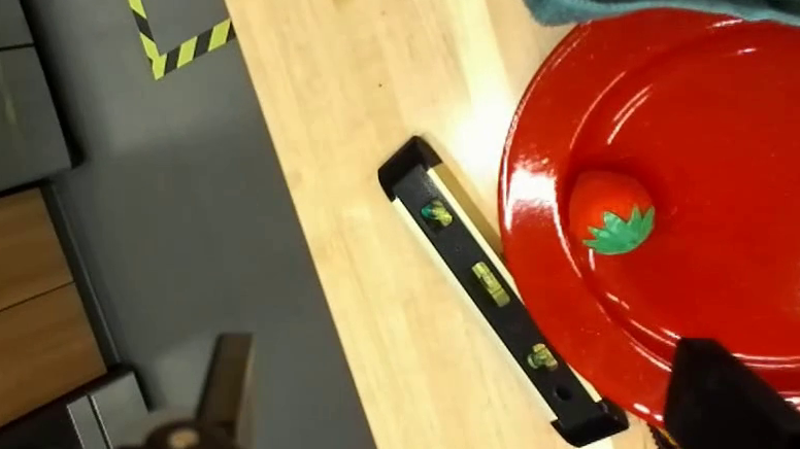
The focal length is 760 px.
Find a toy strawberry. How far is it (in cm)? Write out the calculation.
Pixel: (611, 209)
Opposite edges: (568, 210), (654, 218)
Apparent size = sqrt((654 - 568)^2 + (218 - 210)^2) = 86 px
Physical size: about 4.4 cm
Depth = focal length * physical size / apparent size = 760 * 4.4 / 86 = 38.9 cm
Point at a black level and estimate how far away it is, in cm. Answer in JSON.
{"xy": [498, 290], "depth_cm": 48.1}
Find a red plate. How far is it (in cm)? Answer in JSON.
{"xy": [777, 167], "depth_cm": 37.6}
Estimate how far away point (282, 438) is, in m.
2.25
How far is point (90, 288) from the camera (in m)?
2.64
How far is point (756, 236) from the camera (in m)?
0.39
